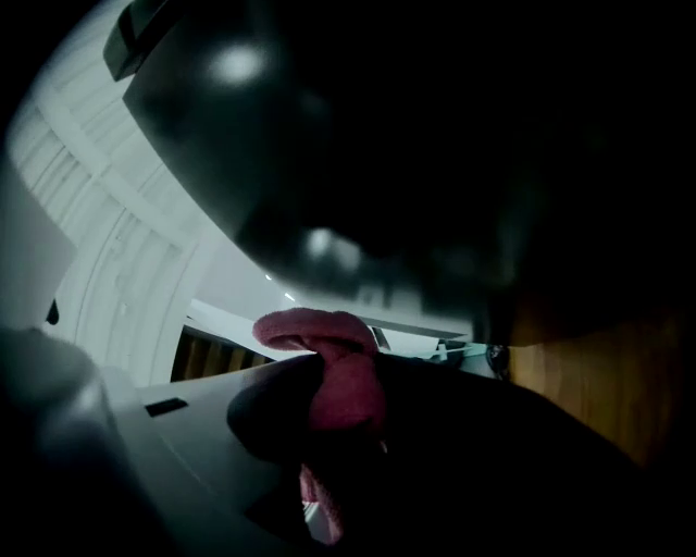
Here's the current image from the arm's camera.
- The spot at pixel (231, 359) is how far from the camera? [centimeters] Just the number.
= 165.1
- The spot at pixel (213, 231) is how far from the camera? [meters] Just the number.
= 1.370
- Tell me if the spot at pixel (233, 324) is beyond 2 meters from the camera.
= no
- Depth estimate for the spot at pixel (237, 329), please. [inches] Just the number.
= 42.4
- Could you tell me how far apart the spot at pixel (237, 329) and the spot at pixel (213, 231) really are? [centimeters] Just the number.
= 103.8
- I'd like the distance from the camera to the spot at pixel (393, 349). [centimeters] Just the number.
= 123.2
